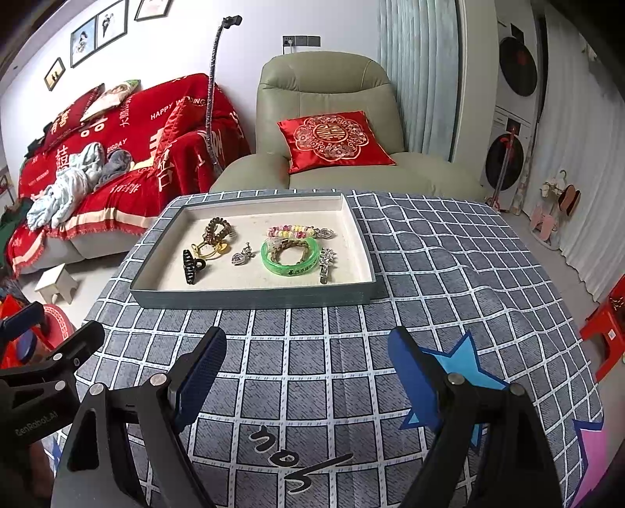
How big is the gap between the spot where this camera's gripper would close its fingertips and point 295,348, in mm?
103

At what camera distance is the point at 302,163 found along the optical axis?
2.768 feet

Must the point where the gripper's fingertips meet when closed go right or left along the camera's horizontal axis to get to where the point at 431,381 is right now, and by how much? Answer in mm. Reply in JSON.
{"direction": "right", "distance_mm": 43}

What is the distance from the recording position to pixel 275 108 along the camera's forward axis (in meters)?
1.011

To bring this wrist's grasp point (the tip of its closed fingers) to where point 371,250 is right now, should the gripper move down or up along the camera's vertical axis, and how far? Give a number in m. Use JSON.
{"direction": "up", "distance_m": 0.059}

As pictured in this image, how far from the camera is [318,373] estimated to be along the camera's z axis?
0.665 ft

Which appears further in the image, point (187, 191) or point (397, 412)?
point (187, 191)

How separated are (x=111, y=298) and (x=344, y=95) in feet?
4.229

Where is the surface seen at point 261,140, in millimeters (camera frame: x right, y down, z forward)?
(-227, -641, 1082)

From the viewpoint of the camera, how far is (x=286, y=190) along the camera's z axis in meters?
0.472

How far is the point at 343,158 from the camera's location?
831 millimetres

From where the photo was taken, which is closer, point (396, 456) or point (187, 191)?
point (396, 456)

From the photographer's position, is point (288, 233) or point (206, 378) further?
point (288, 233)

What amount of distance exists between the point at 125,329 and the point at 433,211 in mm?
548

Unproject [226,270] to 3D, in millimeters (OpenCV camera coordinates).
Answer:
(-103, 5, 300)

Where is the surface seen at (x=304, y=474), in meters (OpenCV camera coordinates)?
(-0.001, 0.160, 0.134)

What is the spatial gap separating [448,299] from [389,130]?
45.07 inches

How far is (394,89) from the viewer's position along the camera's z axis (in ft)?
3.486

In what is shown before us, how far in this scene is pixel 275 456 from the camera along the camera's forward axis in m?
0.146

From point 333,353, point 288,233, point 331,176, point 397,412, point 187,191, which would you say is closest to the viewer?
point 397,412

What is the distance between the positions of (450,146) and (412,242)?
1012mm

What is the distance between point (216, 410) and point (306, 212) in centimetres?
33.0

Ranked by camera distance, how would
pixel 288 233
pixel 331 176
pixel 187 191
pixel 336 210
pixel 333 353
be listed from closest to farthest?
pixel 333 353, pixel 288 233, pixel 336 210, pixel 331 176, pixel 187 191

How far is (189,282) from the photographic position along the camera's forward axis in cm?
28.3

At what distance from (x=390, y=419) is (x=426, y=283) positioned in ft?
0.582

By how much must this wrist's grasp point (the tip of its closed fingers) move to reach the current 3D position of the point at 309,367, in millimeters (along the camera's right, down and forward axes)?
(3, 56, 79)

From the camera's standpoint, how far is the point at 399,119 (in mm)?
1076
